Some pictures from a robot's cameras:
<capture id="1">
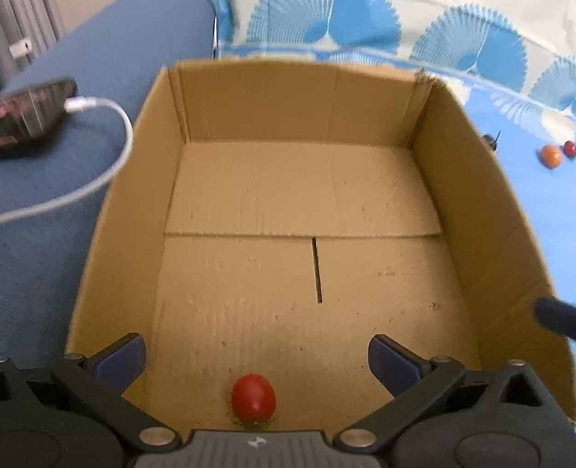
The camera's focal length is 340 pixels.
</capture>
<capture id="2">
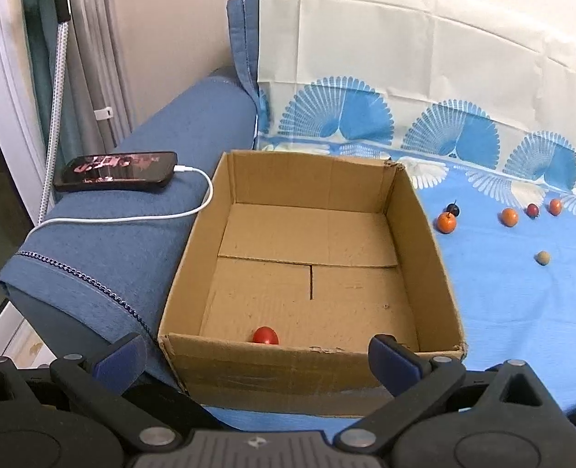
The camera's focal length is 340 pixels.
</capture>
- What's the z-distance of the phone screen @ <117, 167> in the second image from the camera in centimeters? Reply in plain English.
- I'd estimate 39.6 cm.
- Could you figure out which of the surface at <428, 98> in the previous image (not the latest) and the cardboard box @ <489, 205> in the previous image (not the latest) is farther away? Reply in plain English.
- I think the surface at <428, 98> in the previous image (not the latest).
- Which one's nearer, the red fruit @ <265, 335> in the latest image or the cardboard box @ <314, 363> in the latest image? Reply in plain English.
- Should be the cardboard box.
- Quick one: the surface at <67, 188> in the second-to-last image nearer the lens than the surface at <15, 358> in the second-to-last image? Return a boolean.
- false
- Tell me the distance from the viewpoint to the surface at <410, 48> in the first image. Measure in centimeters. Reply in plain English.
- 53.3 cm from the camera.
